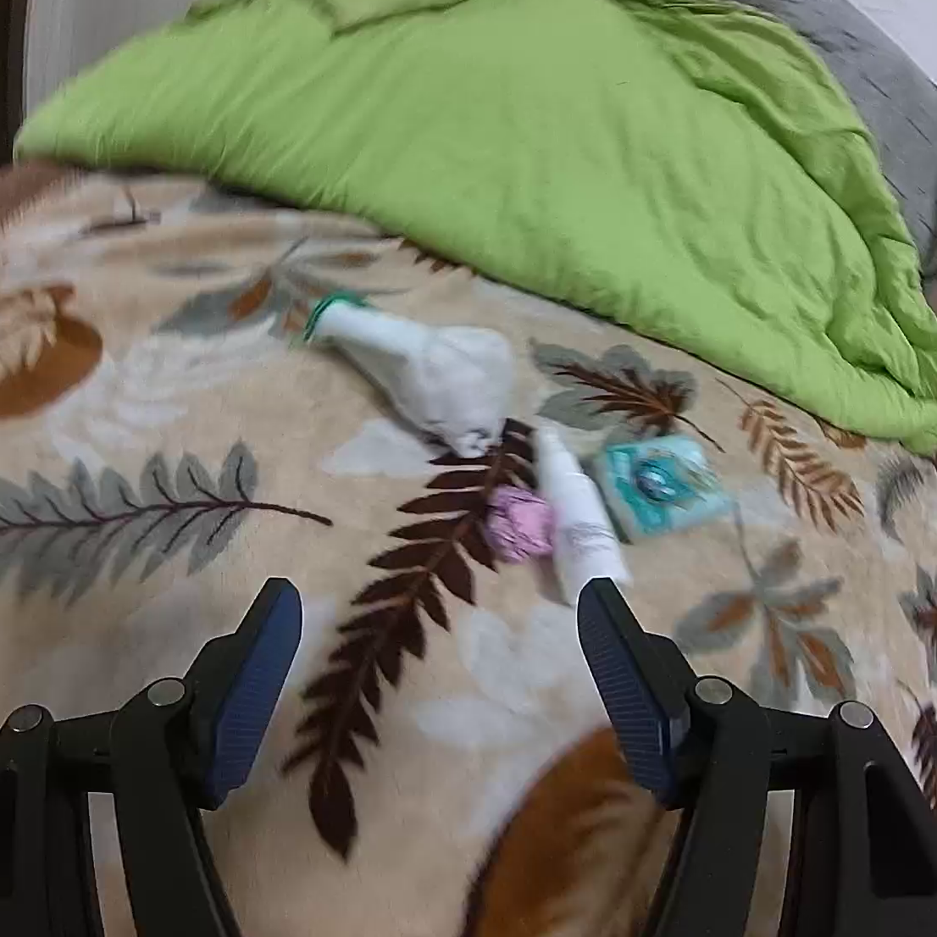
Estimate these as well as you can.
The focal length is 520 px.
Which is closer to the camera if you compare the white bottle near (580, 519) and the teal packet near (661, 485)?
The white bottle
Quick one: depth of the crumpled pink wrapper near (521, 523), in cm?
22.1cm
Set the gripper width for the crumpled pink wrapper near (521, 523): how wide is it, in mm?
30mm
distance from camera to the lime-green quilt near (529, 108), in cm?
38.4cm
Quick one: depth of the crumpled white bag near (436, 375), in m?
0.231m
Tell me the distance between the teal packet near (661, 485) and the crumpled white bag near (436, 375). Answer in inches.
5.4in
